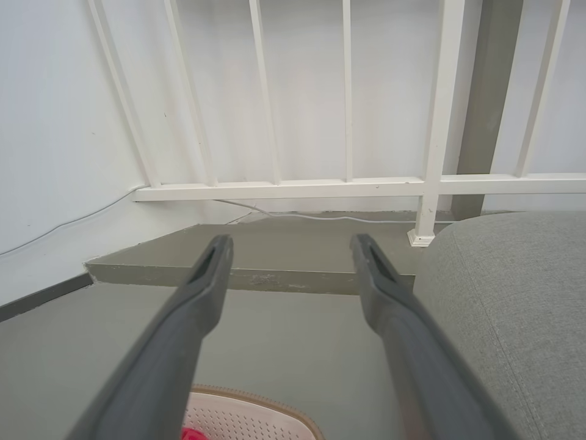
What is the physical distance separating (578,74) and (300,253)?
81.9 centimetres

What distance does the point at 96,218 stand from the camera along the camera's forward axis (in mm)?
879

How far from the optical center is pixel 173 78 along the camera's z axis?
0.858 meters

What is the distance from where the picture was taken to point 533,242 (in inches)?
14.05

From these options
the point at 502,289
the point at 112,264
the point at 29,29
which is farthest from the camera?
the point at 112,264

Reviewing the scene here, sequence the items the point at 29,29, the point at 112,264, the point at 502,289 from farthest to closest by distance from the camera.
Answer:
the point at 112,264 → the point at 29,29 → the point at 502,289

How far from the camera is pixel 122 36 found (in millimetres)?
748

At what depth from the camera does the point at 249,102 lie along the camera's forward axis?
961 millimetres

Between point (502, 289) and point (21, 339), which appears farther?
point (21, 339)

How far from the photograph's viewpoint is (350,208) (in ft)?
3.432

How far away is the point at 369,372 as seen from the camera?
593 mm

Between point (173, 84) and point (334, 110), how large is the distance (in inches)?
19.46

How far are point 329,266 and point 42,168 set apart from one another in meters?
0.808

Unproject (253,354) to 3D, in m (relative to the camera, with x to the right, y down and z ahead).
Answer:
(-0.087, 0.297, 0.656)

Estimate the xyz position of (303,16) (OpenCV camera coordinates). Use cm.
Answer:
(3.2, -57.1, 82.9)

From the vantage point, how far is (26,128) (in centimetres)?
70.5

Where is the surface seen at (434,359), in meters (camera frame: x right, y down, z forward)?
(0.031, 0.030, 0.065)

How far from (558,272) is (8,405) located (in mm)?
992

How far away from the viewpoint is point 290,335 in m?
0.691

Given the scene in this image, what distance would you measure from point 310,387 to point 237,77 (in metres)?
0.871

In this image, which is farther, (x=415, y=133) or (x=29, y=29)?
(x=415, y=133)

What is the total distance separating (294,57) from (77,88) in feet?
1.969

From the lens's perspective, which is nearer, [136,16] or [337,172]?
[136,16]
